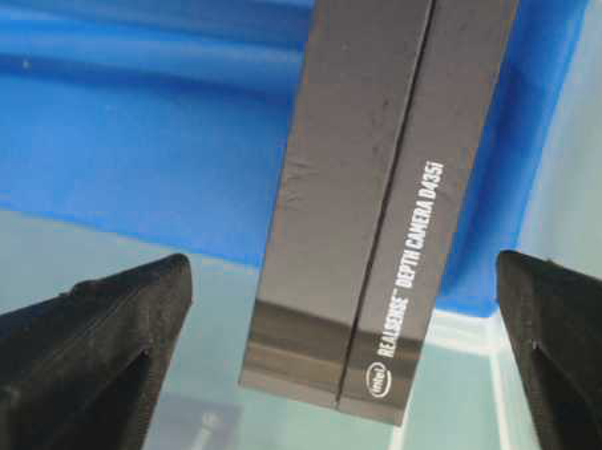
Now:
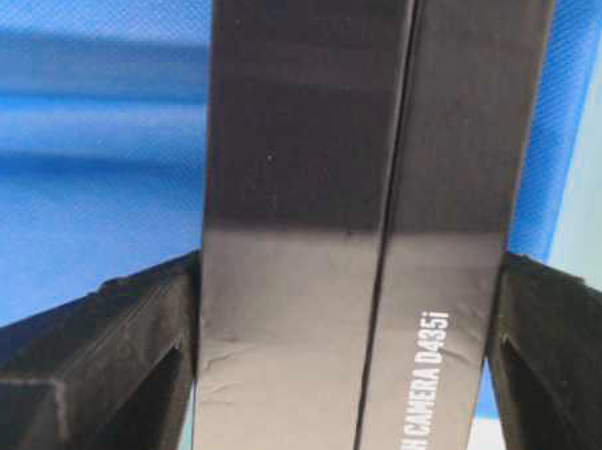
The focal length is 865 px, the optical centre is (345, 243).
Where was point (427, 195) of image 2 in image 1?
[448, 73]
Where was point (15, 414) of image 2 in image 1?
on the gripper
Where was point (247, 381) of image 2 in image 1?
[322, 191]
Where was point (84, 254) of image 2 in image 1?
[195, 152]
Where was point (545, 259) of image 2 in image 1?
[531, 187]
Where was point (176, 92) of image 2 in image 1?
[277, 37]
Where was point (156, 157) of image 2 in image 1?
[257, 84]
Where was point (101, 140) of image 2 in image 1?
[220, 68]
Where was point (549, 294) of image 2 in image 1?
on the gripper
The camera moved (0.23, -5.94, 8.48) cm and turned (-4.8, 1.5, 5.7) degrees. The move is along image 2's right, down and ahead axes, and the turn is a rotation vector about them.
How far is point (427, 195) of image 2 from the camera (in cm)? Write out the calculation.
Match in image 1: (448, 73)
Lens distortion: small
Without the rotation = (448, 73) rotated by (4.8, -1.5, -5.7) degrees = (406, -12)
Disparity in y = -12 - 195 = -207 px
Pixels from centre = -12 - 243 = -255 px
Depth = (focal length * move down - pixels from centre * move ahead) / disparity = (865 * (-5.94) - (-255) * 8.48) / (-207) = (-5138.1 - (-2162.4)) / (-207) = -2975.7 / (-207) = 14.4 cm
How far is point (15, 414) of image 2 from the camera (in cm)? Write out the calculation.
Match in image 1: it moves with the camera, so can't triangulate
Estimated depth ≈ 8.8 cm
